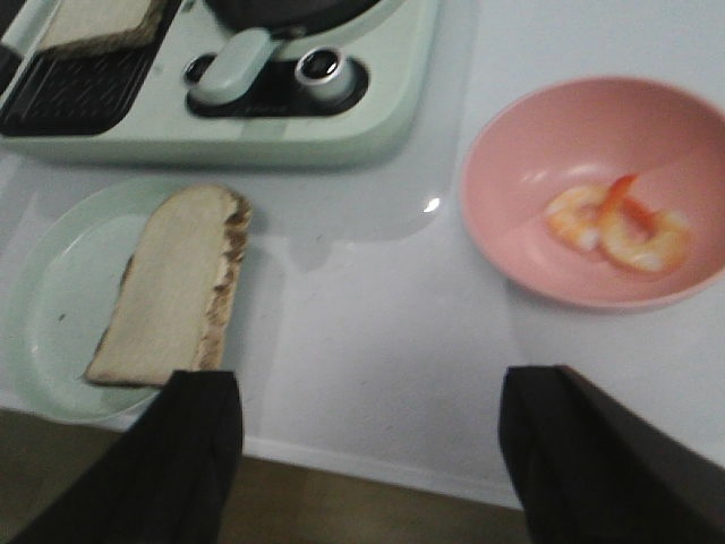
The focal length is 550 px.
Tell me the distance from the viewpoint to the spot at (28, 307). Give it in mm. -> 413 mm
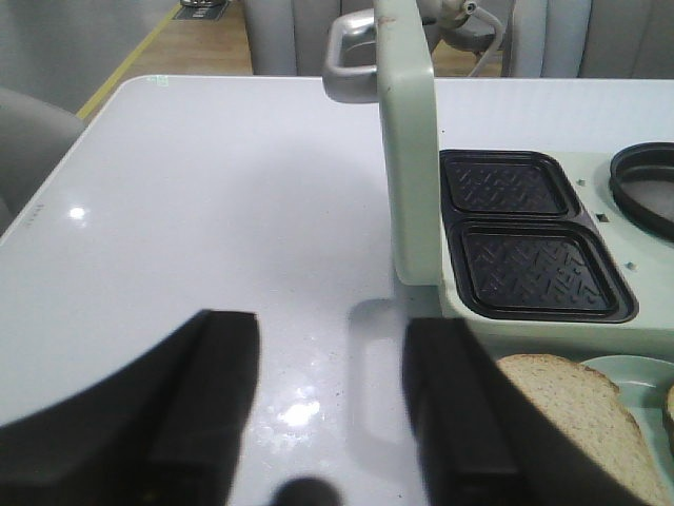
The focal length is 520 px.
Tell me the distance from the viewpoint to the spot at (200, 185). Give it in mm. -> 641 mm
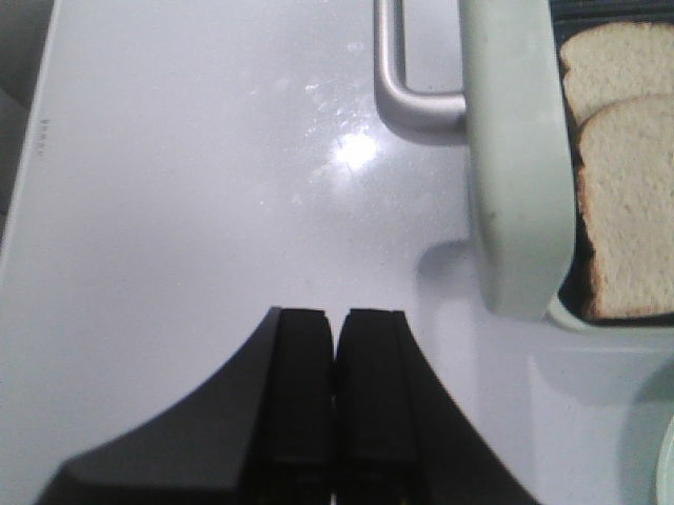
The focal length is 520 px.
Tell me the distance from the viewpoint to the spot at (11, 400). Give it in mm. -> 409 mm
